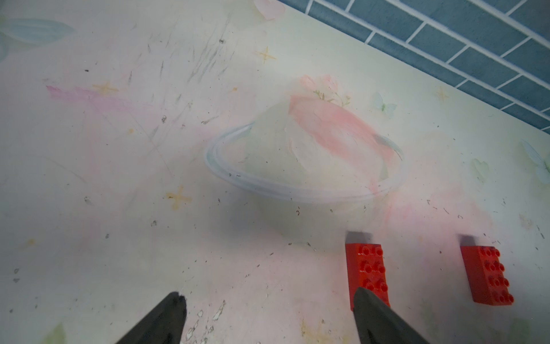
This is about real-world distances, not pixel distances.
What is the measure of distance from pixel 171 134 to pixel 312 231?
18.1 cm

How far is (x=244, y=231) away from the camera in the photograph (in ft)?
0.642

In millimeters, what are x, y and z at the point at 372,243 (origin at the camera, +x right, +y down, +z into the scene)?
(123, 66, 228)

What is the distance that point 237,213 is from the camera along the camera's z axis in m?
0.199

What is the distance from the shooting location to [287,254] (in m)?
0.200

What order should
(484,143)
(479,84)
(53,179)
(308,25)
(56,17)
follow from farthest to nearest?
(479,84) → (484,143) → (308,25) → (56,17) → (53,179)

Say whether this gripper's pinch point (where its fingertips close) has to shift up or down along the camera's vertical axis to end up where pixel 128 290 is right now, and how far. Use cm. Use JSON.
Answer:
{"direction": "down", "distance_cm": 3.2}

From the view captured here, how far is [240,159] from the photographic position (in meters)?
0.216

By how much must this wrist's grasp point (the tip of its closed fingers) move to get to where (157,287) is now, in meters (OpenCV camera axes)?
(-0.095, 0.032, 0.069)

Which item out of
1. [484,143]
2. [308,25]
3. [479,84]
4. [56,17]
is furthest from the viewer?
[479,84]

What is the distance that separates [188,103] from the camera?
0.221 meters

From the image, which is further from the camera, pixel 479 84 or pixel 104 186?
pixel 479 84

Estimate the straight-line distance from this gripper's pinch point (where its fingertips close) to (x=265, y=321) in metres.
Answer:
0.107

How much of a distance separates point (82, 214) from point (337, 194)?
0.834 ft

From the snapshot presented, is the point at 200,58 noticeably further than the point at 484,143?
No

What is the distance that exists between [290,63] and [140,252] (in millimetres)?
282

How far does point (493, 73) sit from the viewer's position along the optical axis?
0.349 meters

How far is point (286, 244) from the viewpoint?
202 mm

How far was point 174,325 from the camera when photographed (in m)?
0.082

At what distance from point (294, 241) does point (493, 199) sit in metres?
0.341

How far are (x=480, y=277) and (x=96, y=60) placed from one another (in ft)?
1.647

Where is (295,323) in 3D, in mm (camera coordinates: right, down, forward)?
(26, 124, 184)

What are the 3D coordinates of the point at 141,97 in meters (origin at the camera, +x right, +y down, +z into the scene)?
(-0.139, -0.088, 0.209)

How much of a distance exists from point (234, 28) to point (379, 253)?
0.325 m

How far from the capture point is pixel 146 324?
71 millimetres

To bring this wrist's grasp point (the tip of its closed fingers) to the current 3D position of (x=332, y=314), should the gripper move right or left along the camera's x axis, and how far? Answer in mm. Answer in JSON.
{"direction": "right", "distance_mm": 64}

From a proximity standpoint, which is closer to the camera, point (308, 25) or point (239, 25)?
point (239, 25)
